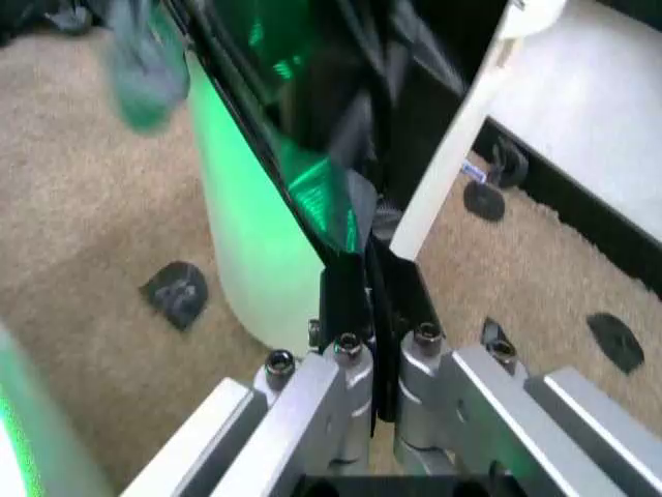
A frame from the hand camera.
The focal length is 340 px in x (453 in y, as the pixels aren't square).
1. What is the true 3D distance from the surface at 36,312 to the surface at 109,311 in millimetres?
64
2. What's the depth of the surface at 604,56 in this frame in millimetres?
421
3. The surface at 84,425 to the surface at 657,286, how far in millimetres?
698
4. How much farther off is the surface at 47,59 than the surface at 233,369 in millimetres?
176
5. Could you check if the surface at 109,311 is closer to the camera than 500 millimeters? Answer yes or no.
yes
